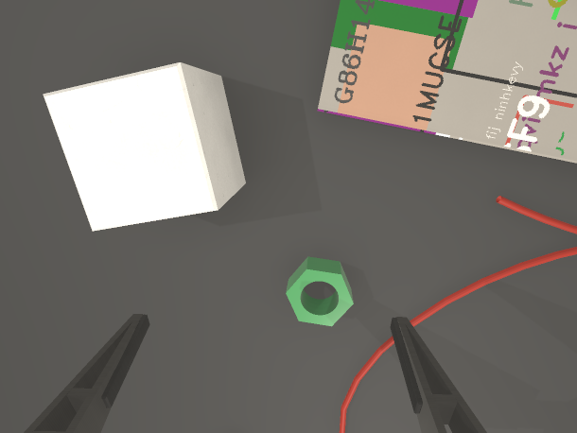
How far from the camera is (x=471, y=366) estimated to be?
213 millimetres

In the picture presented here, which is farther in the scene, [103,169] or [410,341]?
[103,169]

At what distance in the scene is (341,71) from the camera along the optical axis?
0.530 feet

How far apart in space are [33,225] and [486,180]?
0.260 meters

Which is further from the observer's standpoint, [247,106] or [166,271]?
[166,271]

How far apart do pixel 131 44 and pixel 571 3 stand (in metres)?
0.200

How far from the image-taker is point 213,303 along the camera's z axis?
0.217 metres

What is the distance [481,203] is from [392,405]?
0.140 meters

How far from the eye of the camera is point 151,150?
135mm

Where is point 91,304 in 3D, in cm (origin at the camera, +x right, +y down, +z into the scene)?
(-12.6, 5.7, 22.6)

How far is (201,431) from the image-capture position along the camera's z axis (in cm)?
24.9

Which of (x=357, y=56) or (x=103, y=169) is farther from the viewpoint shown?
(x=357, y=56)

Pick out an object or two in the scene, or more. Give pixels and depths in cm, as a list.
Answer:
- nut (319, 306): 20.2 cm
- cube (148, 145): 13.4 cm

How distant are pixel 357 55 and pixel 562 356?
208 mm

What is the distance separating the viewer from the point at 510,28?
0.150m

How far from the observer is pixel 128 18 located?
17.4 centimetres

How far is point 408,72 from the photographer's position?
159mm

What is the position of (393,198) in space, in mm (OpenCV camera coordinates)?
(56, -10, 188)
